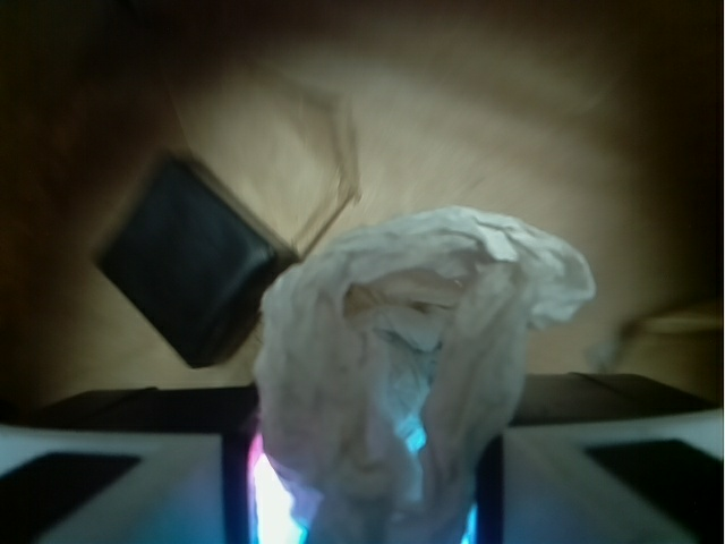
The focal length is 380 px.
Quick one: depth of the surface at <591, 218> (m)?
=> 0.128 metres
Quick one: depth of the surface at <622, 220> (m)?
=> 0.127 metres
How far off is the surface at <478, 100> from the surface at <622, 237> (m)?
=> 0.071 metres
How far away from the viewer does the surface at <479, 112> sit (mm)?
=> 132 millimetres
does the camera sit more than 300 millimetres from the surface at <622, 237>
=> no
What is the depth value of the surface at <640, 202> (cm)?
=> 12.6 centimetres
